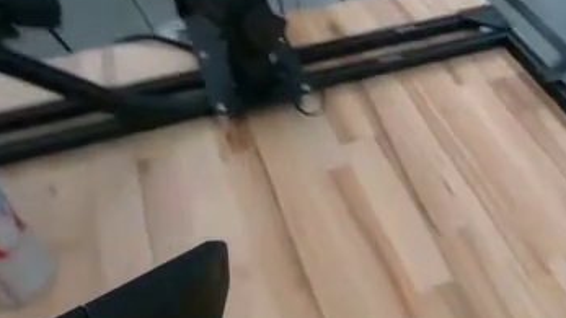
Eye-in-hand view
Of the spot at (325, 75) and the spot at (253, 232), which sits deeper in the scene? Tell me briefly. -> The spot at (325, 75) lies farther out.
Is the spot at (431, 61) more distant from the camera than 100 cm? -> no
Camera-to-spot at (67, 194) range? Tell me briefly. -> The depth is 60.9 cm.
